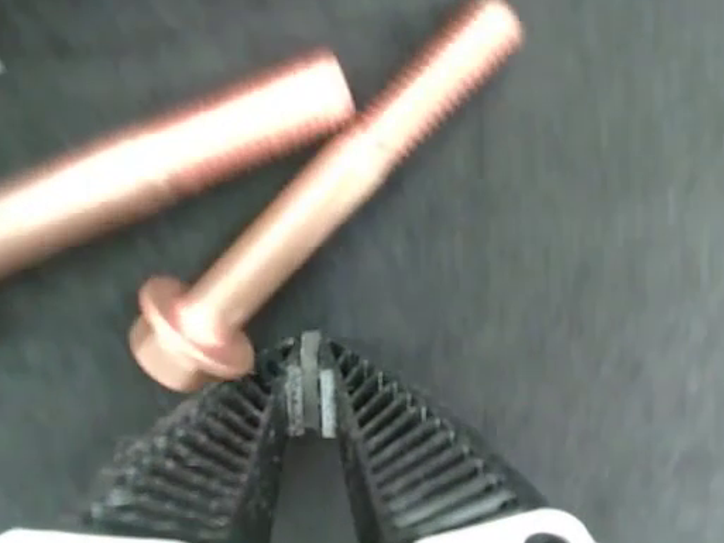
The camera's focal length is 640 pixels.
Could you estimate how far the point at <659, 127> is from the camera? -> 13.5 centimeters
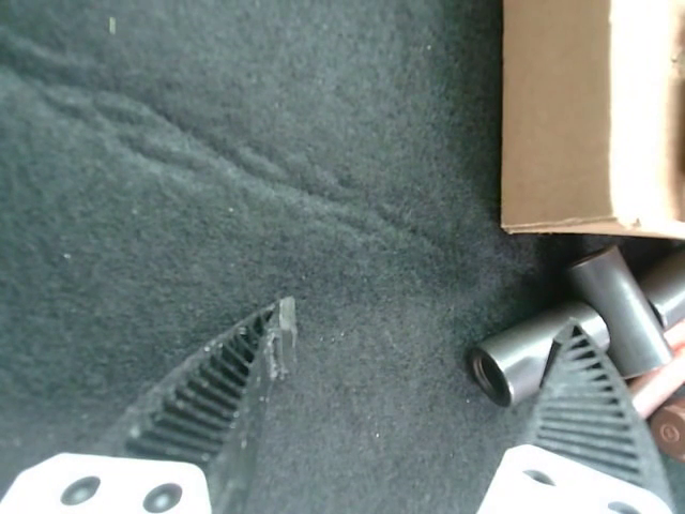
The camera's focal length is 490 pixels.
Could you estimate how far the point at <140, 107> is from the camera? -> 11.2 centimeters
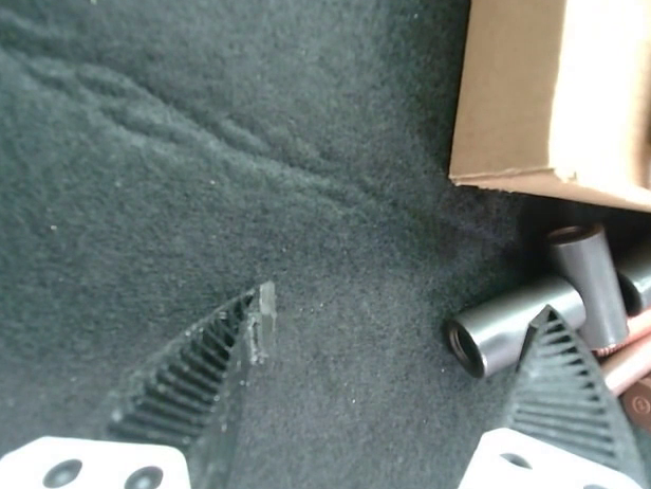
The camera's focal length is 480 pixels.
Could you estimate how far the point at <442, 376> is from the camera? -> 13.7 centimeters
